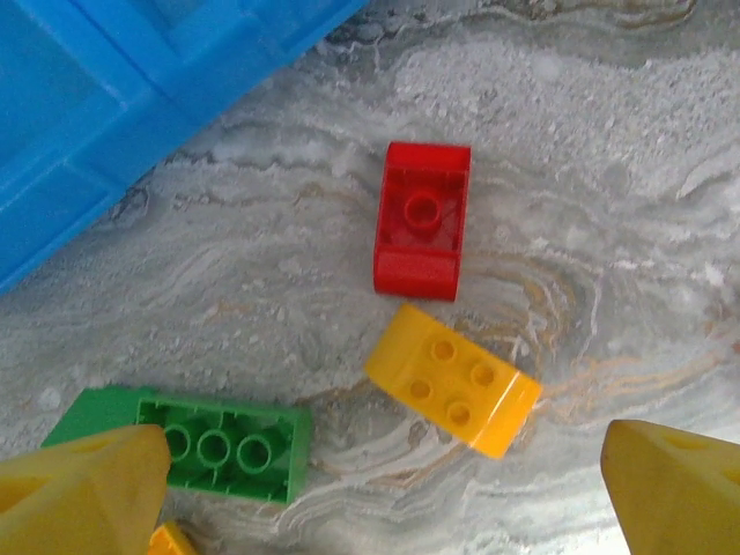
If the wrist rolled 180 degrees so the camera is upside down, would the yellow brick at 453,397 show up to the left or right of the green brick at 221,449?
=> left
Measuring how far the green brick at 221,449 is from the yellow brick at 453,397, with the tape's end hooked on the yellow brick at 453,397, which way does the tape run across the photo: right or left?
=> left
